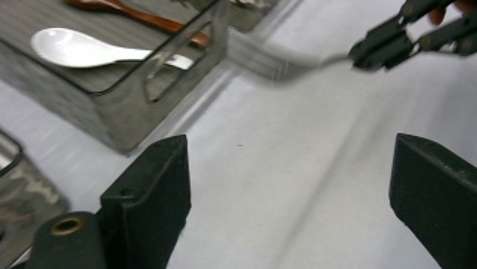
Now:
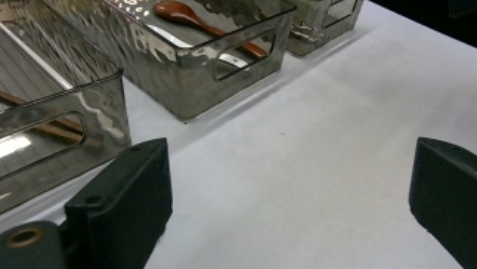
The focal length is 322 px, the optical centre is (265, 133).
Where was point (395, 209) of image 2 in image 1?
[367, 213]
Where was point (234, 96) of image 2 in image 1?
[179, 105]
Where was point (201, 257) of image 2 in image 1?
out of view
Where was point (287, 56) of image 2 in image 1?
[233, 34]
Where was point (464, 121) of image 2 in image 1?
[431, 84]
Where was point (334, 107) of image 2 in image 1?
[293, 95]
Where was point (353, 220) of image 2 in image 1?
[327, 239]
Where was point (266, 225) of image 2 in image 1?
[238, 267]
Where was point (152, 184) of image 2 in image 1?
on the gripper
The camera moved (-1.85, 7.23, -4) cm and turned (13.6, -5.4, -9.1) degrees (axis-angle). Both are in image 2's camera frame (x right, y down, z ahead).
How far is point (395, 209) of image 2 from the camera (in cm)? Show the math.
Same point in image 1: (367, 213)
Lens distortion: small
Corrected for the turn = (367, 213) rotated by (-13.6, 5.4, 9.1) degrees = (391, 326)
Disparity in y = 326 - 209 = 117 px
Pixels from centre = 326 - 133 = 193 px
Depth = (focal length * move down - pixels from centre * move ahead) / disparity = (322 * 7.23 - 193 * (-4)) / 117 = (2328.06 - (-772)) / 117 = 3100.06 / 117 = 26.5 cm
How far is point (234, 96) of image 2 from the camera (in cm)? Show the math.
Same point in image 1: (179, 105)
Lens distortion: small
Corrected for the turn = (179, 105) rotated by (-13.6, 5.4, 9.1) degrees = (210, 171)
Disparity in y = 171 - 96 = 75 px
Pixels from centre = 171 - 133 = 38 px
Depth = (focal length * move down - pixels from centre * move ahead) / disparity = (322 * 7.23 - 38 * (-4)) / 75 = (2328.06 - (-152)) / 75 = 2480.06 / 75 = 33.1 cm
